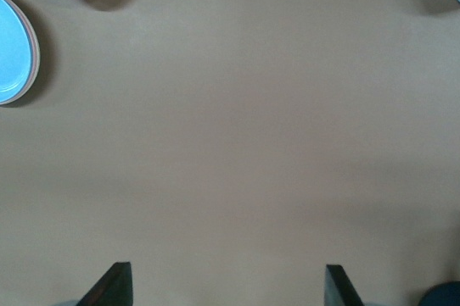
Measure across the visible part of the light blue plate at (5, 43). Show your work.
Actual size ≈ 17.0 cm
Edges: (6, 2), (6, 102)
Apparent size = 102 − 2 = 100 px
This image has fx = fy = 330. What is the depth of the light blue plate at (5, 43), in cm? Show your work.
Distance = focal length × actual size ÷ apparent size = 330 × 17.0 ÷ 100 = 56.1 cm
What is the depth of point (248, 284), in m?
0.67
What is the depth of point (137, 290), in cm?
68.9
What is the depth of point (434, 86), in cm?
56.1
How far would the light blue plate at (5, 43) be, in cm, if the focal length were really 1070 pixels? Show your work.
Distance = focal length × actual size ÷ apparent size = 1070 × 17.0 ÷ 100 = 181.9 cm
